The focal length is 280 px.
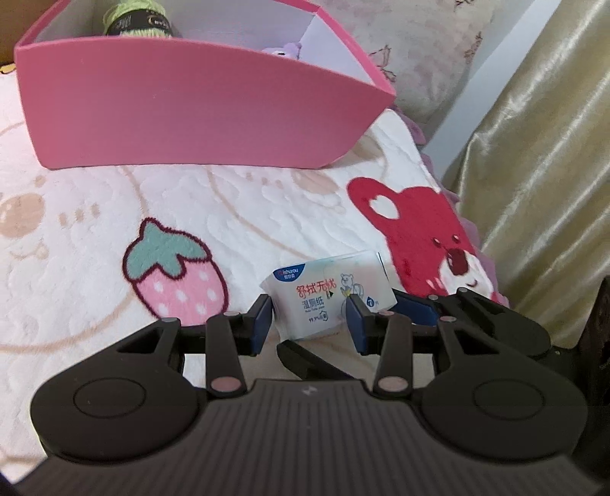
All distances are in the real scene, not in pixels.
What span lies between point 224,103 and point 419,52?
1.317ft

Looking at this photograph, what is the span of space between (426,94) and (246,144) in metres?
0.429

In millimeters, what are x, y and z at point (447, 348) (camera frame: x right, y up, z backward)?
(42, -34, -72)

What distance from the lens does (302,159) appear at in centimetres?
26.2

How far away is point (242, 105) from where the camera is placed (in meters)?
0.180

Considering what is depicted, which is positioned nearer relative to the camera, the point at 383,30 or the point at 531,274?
the point at 383,30

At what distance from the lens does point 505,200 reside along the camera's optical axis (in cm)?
58.3

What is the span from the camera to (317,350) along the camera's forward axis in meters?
0.187

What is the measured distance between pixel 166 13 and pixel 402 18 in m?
0.341

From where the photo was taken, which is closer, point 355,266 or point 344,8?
point 355,266

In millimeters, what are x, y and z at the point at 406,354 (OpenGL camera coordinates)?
(28, -34, -72)

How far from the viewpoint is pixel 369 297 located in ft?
0.543

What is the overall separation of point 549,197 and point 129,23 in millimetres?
804

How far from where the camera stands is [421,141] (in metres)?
0.407

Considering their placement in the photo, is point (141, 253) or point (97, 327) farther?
point (141, 253)

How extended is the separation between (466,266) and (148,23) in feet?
1.444

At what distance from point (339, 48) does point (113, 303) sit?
1.050 ft

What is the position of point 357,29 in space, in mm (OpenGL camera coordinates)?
(74, 304, -338)

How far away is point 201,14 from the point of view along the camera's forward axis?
24.7 cm

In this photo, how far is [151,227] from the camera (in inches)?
7.00

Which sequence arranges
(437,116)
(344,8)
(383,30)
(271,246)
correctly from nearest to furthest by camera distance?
(271,246), (344,8), (383,30), (437,116)

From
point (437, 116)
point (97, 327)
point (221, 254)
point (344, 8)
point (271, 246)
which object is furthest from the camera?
point (437, 116)

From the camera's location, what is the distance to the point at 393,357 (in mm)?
71
